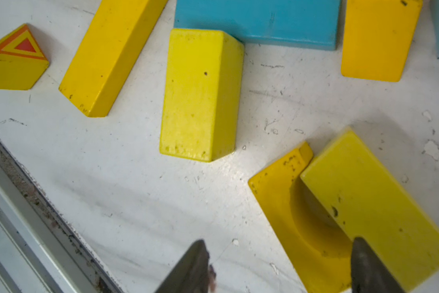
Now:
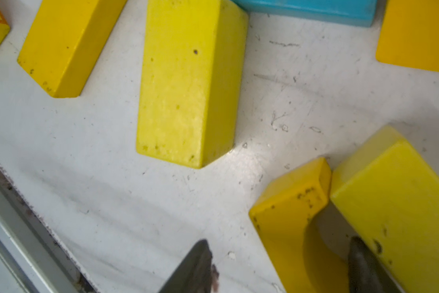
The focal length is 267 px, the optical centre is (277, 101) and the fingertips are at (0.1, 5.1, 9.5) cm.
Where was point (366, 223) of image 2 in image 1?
[326, 194]
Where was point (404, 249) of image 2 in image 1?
[353, 212]
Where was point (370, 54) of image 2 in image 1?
[337, 71]
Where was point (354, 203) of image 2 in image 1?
[317, 179]
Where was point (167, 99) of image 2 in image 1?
[184, 110]
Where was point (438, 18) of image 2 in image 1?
[379, 42]
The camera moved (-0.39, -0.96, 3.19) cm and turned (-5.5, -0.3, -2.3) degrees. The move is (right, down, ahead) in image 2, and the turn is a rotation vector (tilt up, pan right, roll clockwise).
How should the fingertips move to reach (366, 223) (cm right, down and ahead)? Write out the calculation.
Same point in image 1: (326, 194)
Lens distortion: small
Without the rotation = (326, 194) rotated by (5.5, 0.3, 2.3) degrees = (323, 168)
Shift in y = 168 - 223 = -55 px
Pixels from centre = 168 - 101 = 67 px
Depth = (focal length * move down - pixels from centre * move ahead) / shift = (267 * (-0.96) - 67 * 3.19) / (-55) = (-256.32 - 213.73) / (-55) = -470.05 / (-55) = 8.5 cm
Right of the camera ~ 2.9 cm
Down from the camera ~ 3.6 cm
Offset = (right, down, depth) - fingertips = (2.9, 3.6, 8.5) - (0.1, 5.1, 9.5) = (2.8, -1.5, -1.0) cm
Between the fingers? maybe
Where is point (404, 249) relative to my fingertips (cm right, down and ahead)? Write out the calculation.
Same point in image 1: (353, 212)
Lens distortion: small
Without the rotation = (353, 212) rotated by (5.5, 0.3, 2.3) degrees = (348, 186)
Shift in y = 186 - 249 = -63 px
Pixels from centre = 186 - 101 = 85 px
Depth = (focal length * move down - pixels from centre * move ahead) / shift = (267 * (-0.96) - 85 * 3.19) / (-63) = (-256.32 - 271.15) / (-63) = -527.47 / (-63) = 8.4 cm
Right of the camera ~ 4.0 cm
Down from the camera ~ 4.3 cm
Offset = (right, down, depth) - fingertips = (4.0, 4.3, 8.4) - (0.1, 5.1, 9.5) = (3.9, -0.8, -1.1) cm
Between the fingers? maybe
